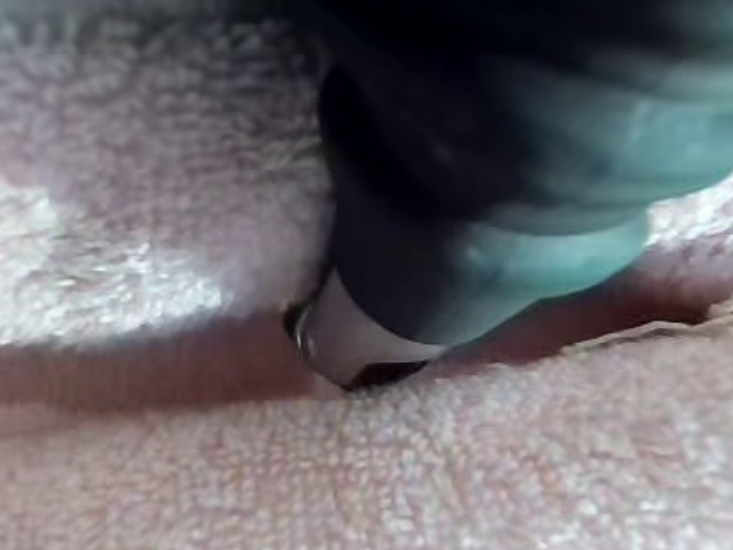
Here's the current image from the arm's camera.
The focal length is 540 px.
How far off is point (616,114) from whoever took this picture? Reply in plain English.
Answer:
The depth of point (616,114) is 6.0 centimetres.
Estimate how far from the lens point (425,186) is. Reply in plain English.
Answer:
From where the picture was taken, point (425,186) is about 7.4 centimetres away.
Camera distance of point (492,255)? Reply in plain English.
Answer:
From where the picture was taken, point (492,255) is about 7.5 centimetres away.
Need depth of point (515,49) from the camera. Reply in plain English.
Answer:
The photo places point (515,49) at a depth of 5.9 centimetres.
